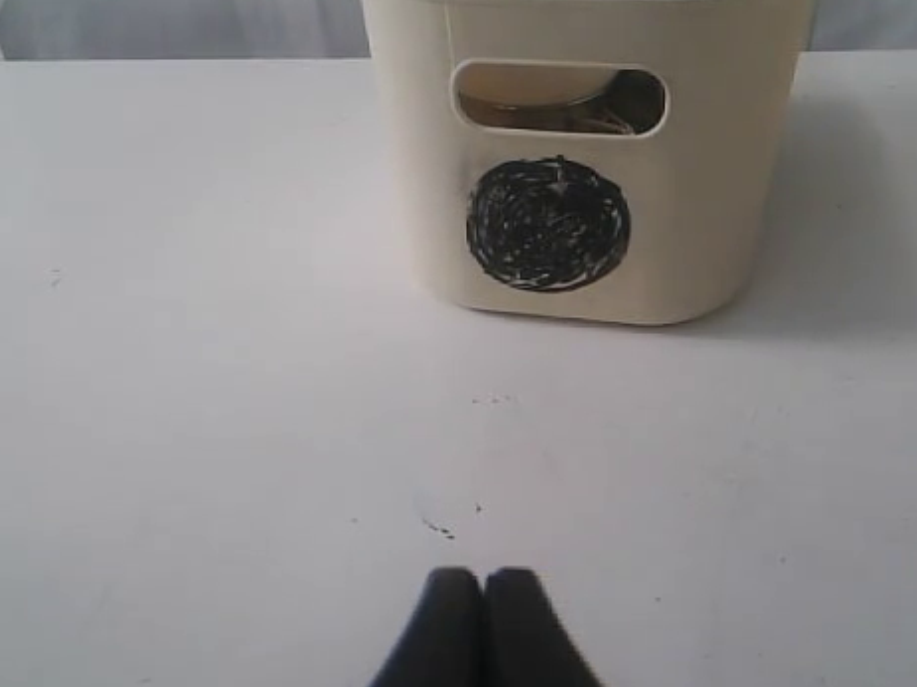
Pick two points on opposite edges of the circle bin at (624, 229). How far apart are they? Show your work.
Real size: about 15.0 cm
Edges: (390, 136), (779, 136)
Size in pixels = 779 - 390 = 389 px
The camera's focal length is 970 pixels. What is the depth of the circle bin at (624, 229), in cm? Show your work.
Distance = focal length * real size / size in pixels = 970 * 15.0 / 389 = 37.4 cm
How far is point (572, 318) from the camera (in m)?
0.431
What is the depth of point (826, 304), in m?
0.431
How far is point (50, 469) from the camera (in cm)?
36.7
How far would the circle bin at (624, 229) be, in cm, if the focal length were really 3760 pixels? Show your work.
Distance = focal length * real size / size in pixels = 3760 * 15.0 / 389 = 145.0 cm
